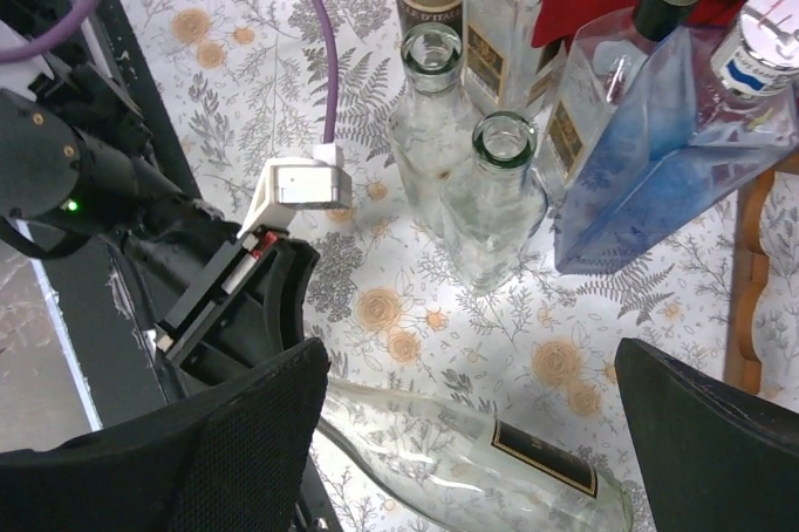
If the items were listed from top to bottom as they appear in the image, would the bottle at (x=704, y=128) come after the silver cap at (x=773, y=43)?

yes

Which of the gripper's sides, right or left, faces away from the silver cap at (x=773, y=43) from the wrist camera's view?

left

To look directly at the silver cap at (x=773, y=43), should a person facing the camera head-on turn left or right?

left

